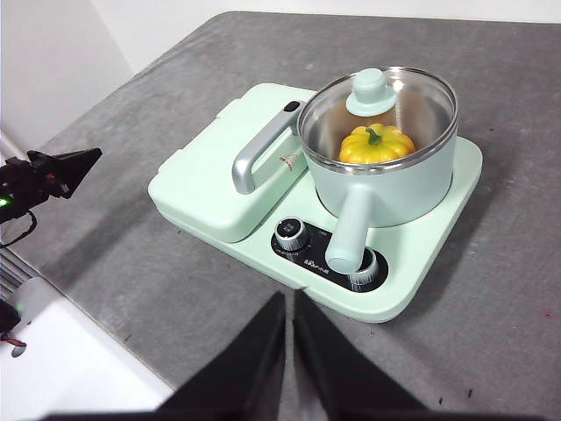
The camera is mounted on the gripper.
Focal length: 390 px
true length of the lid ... 6 inches
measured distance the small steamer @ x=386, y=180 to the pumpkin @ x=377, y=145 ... 3 inches
